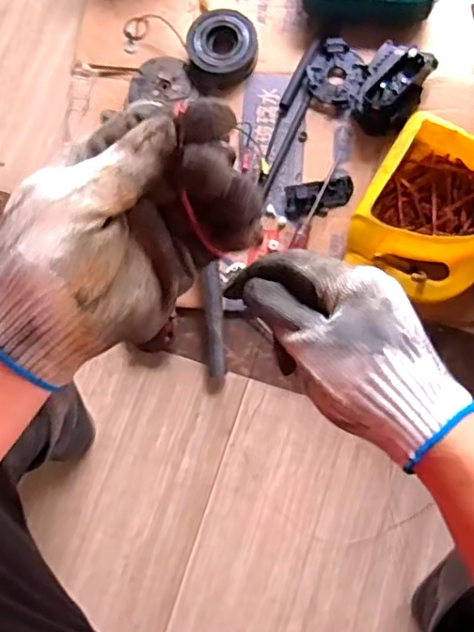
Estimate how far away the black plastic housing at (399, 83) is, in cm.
85.5
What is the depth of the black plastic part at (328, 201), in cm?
86.3
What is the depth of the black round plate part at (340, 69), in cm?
89.4
